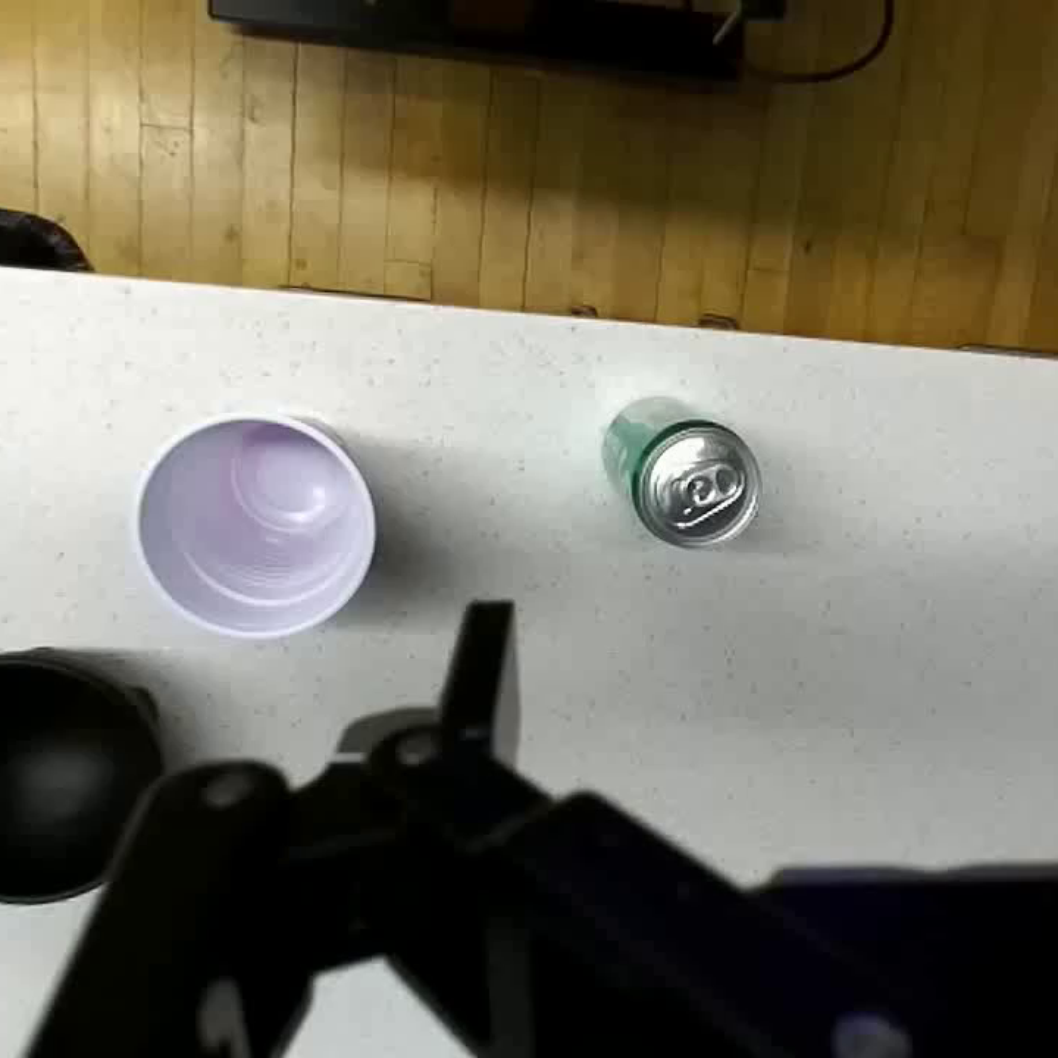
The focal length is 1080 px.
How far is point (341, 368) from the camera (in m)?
0.524
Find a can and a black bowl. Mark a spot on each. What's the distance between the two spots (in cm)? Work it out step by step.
Can: pixel (676, 460), depth ≈ 45.9 cm
Black bowl: pixel (16, 751), depth ≈ 50.6 cm
Difference in the image plane ≈ 33.4 cm
Depth difference = 50.6 - 45.9 = 4.7 cm
Total distance = √(difference in the image plane² + depth difference²) = √(33.4² + 4.7²) = 33.7 cm
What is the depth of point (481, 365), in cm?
53.5
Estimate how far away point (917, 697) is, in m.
0.617
